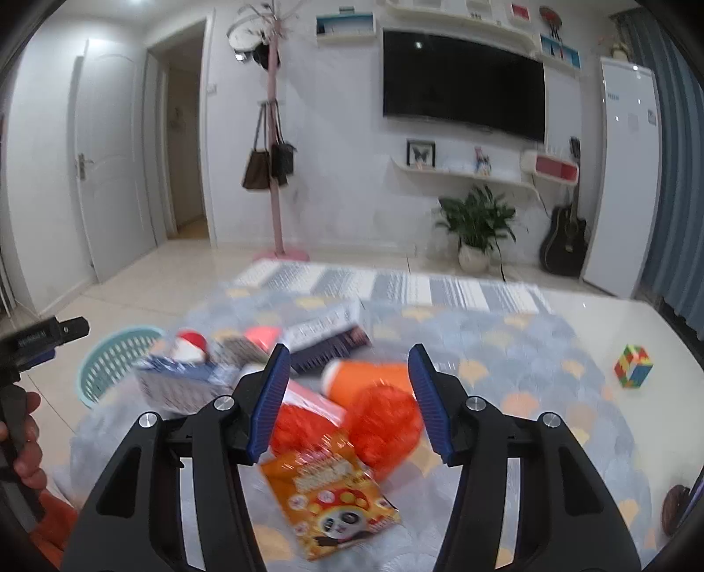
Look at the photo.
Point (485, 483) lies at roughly 4.5 centimeters from the camera.
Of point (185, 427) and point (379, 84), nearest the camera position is point (185, 427).
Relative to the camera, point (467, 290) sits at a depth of 56.5 centimeters.
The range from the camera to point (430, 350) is 38.6 centimeters.
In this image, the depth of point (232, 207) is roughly 183.0 centimeters.
